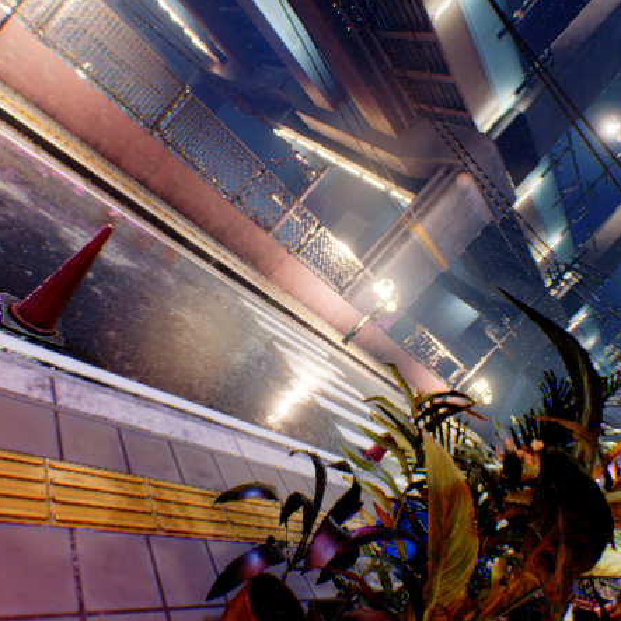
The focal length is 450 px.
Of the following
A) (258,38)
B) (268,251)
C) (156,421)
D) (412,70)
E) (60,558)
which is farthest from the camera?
(258,38)

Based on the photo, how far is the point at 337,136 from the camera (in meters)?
23.7

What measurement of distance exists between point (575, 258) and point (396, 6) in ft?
43.4

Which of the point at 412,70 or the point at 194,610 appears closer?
the point at 194,610

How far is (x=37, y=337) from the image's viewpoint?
115 inches

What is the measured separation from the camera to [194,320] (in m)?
5.74

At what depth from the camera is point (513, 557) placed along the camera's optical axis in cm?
137

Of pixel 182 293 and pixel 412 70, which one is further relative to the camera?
pixel 412 70

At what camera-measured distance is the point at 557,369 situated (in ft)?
123

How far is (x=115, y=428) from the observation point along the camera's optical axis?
2.44 meters

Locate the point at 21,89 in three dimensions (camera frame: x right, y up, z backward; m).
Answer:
(-5.19, 3.99, -8.18)

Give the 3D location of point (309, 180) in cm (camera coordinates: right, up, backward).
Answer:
(-6, 1347, -4629)

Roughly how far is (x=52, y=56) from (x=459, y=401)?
72.1 ft

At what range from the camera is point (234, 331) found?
673 centimetres

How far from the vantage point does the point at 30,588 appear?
4.79ft

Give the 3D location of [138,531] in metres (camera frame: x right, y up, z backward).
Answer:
(-0.74, -0.96, -1.96)

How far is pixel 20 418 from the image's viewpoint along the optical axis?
201 cm

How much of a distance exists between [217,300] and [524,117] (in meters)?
15.7

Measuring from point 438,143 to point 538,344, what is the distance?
16687 mm

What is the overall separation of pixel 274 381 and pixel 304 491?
266cm

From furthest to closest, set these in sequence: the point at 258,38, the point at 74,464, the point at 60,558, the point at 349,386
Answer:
the point at 258,38 > the point at 349,386 > the point at 74,464 > the point at 60,558

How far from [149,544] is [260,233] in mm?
10730

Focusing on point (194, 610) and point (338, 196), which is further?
point (338, 196)
